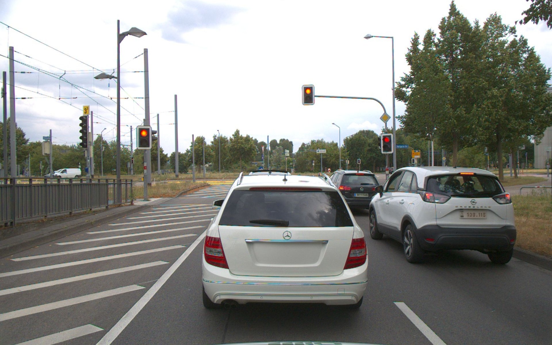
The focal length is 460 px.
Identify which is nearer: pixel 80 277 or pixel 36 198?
pixel 80 277

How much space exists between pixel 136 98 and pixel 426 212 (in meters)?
25.7

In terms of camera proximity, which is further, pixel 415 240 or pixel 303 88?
pixel 303 88

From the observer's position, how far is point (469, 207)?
24.0 ft

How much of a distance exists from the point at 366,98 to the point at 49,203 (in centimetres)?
1713

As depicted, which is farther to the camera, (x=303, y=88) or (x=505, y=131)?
(x=505, y=131)

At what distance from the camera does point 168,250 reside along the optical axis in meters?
8.62

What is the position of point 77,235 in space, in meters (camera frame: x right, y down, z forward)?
(-4.63, 1.43, 10.60)

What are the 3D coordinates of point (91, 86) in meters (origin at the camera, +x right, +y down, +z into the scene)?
(-8.36, -3.50, 20.57)

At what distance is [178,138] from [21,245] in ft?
139

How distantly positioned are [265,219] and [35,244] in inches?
253

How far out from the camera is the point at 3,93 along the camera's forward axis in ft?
30.7

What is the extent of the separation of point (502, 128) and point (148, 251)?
34.6m

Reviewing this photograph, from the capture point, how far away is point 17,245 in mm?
8332

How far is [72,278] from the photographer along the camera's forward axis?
6.48 meters

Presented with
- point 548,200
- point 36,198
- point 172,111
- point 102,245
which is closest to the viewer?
point 102,245

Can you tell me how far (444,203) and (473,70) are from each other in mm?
27100

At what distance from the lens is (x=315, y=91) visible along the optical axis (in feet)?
79.3

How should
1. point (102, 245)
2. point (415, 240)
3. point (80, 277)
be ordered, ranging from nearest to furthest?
point (80, 277) < point (415, 240) < point (102, 245)

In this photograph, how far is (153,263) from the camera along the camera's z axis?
7466 millimetres

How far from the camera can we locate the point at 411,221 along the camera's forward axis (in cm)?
808

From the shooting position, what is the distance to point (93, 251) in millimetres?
8594

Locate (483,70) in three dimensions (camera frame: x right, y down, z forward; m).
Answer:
(14.26, -6.69, 32.68)
